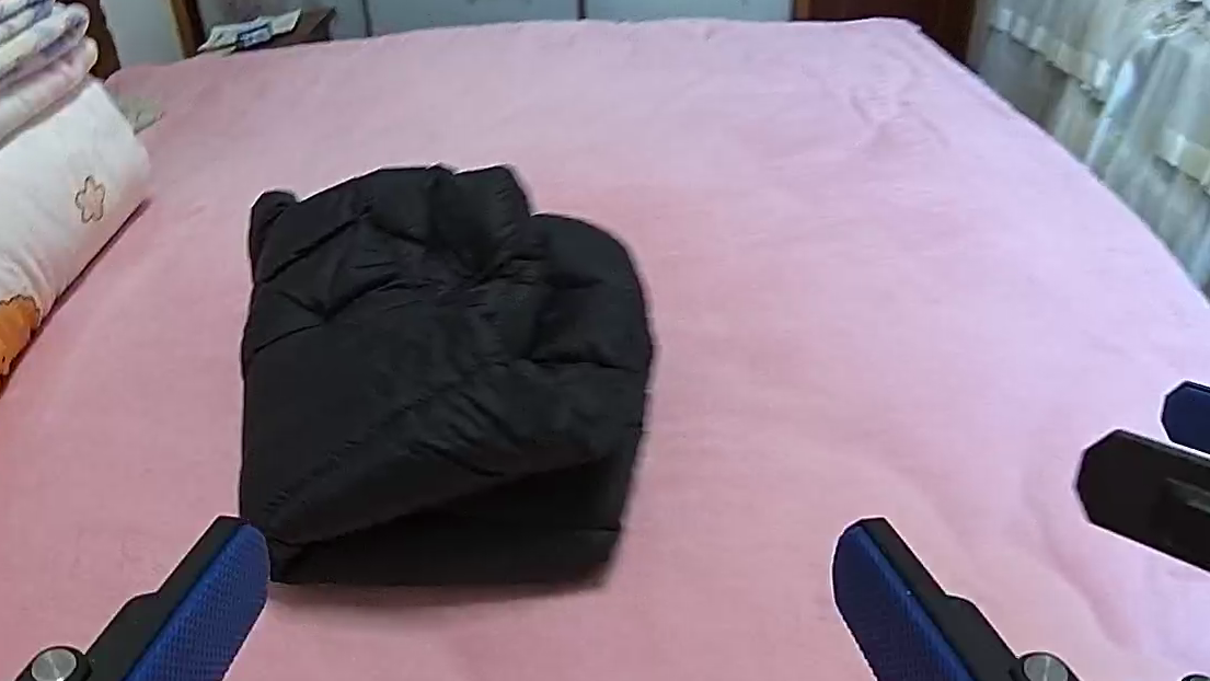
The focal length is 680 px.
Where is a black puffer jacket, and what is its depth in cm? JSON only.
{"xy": [446, 348], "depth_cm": 39.3}
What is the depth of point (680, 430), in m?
0.497
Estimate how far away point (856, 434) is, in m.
0.476
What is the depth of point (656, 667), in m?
0.360
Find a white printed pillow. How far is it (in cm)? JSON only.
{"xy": [8, 245], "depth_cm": 58.9}
